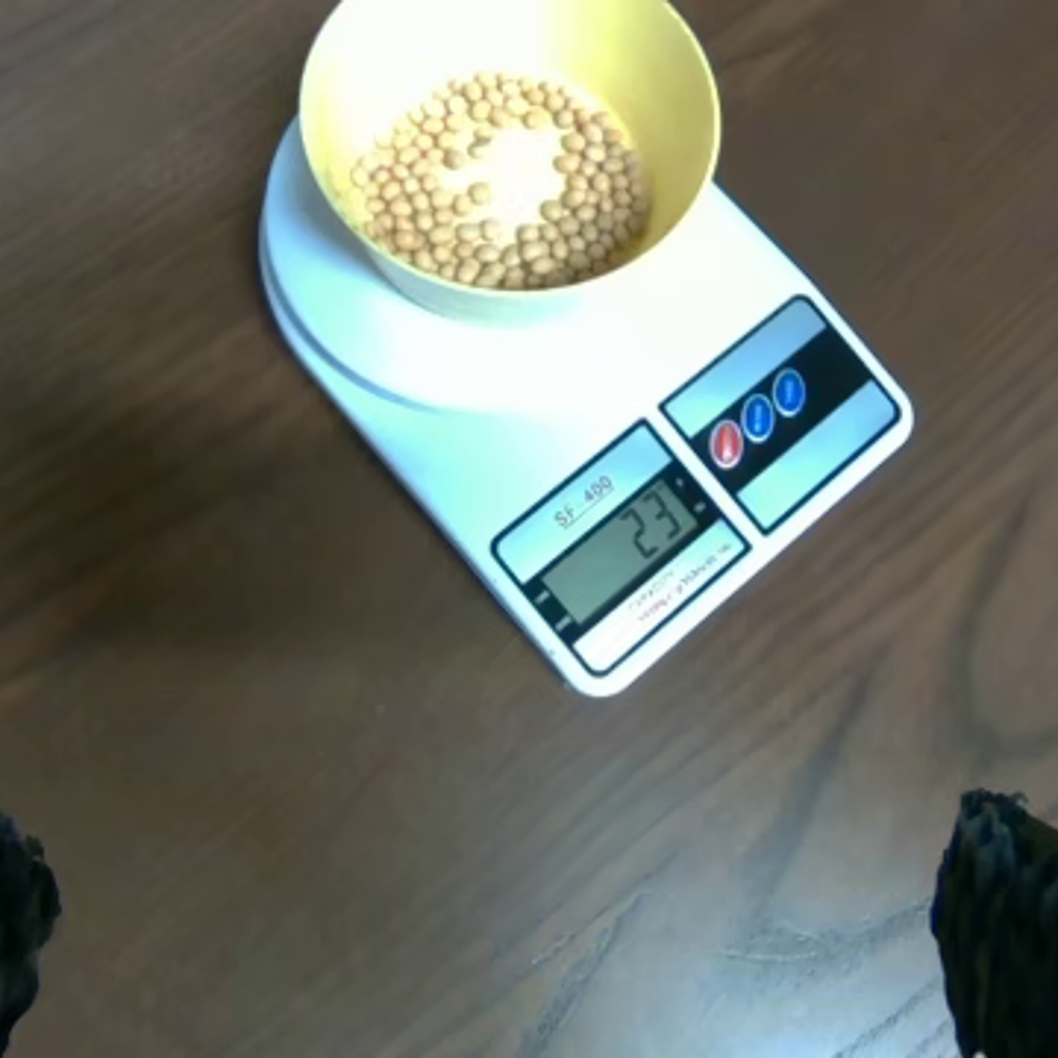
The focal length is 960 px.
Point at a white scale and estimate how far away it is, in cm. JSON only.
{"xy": [624, 442], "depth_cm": 31.0}
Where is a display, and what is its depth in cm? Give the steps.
Position in the image: (624, 548)
Edge pixels: (559, 602), (679, 503)
Size in the image = sqrt((679 - 559)^2 + (602 - 503)^2) = 156 px
True size ≈ 5.1 cm
Distance = focal length * true size / size in the image = 960 * 5.1 / 156 = 31.4 cm
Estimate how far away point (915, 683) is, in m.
0.315
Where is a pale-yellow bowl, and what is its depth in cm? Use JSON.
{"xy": [612, 45], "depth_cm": 29.9}
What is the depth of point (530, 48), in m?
0.310
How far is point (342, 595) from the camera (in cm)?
31.5
